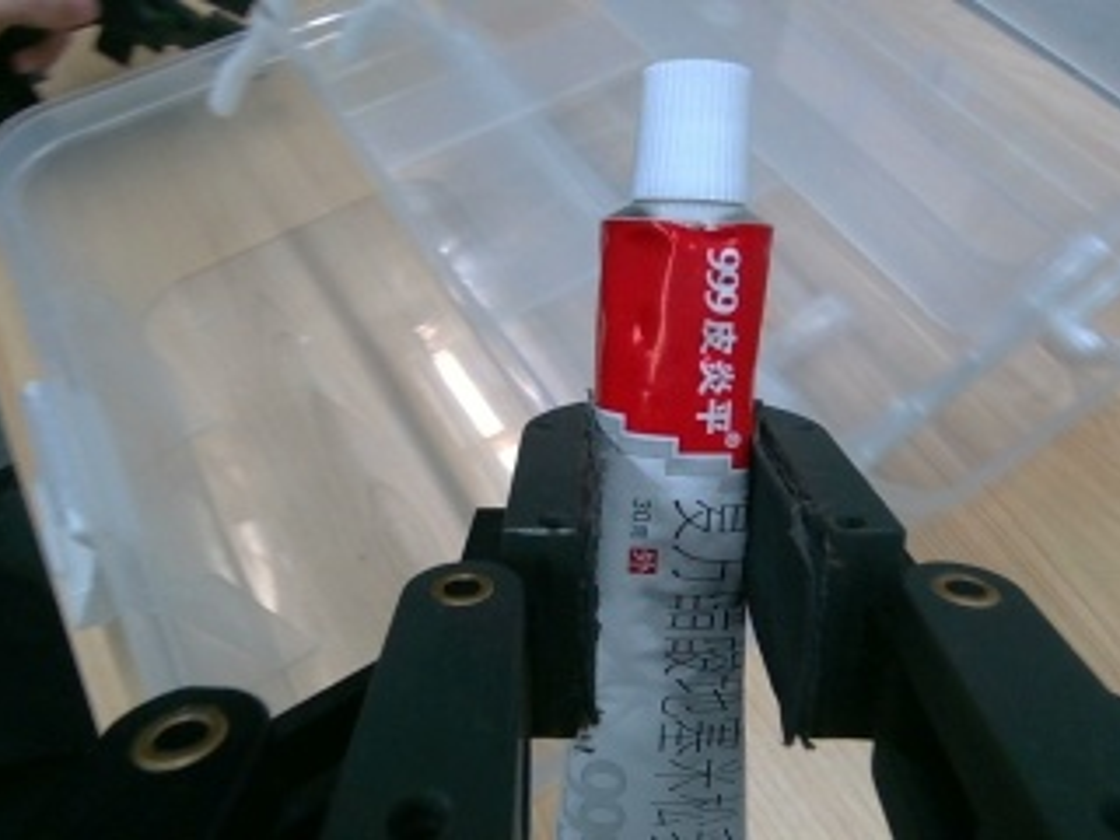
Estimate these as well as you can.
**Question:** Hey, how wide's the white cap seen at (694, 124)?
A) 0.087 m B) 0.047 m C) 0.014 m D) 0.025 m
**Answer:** C

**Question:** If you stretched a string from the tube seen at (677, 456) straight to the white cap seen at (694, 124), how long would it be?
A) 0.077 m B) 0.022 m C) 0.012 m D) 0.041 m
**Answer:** D

